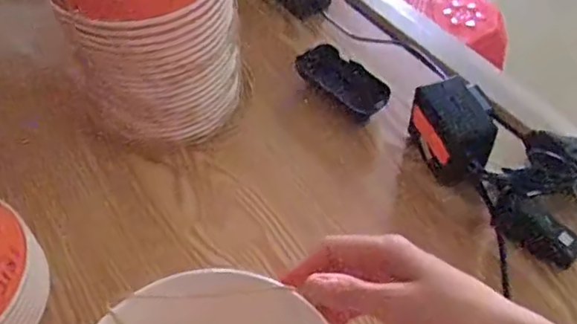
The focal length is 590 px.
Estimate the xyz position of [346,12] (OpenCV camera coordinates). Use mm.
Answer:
(73, -189, 749)

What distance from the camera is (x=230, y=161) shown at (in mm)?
588

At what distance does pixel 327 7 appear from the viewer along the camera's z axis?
0.74m

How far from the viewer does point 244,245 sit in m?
0.54

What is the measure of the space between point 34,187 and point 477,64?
1.616 feet

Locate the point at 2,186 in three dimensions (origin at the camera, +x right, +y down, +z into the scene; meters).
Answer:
(-0.265, 0.022, 0.550)

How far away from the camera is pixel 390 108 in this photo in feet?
2.06

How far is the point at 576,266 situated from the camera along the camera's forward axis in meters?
0.51

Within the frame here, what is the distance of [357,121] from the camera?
617 millimetres

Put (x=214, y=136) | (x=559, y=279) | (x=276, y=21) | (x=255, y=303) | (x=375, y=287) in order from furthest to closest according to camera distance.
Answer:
1. (x=276, y=21)
2. (x=214, y=136)
3. (x=559, y=279)
4. (x=255, y=303)
5. (x=375, y=287)

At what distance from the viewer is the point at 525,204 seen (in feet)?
1.72

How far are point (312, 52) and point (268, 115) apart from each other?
105 mm

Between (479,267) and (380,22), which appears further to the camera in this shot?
(380,22)

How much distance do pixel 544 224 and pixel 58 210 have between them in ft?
1.42

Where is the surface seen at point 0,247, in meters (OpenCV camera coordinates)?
(-0.211, 0.063, 0.435)

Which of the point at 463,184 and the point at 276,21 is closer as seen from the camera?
the point at 463,184

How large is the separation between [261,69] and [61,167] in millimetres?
235

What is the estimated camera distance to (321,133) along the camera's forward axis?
608mm

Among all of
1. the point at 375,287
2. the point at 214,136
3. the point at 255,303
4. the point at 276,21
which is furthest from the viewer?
the point at 276,21

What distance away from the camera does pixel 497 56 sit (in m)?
0.99

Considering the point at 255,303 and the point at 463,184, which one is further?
the point at 463,184

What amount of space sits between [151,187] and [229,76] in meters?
0.14

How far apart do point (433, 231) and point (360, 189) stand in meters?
0.08
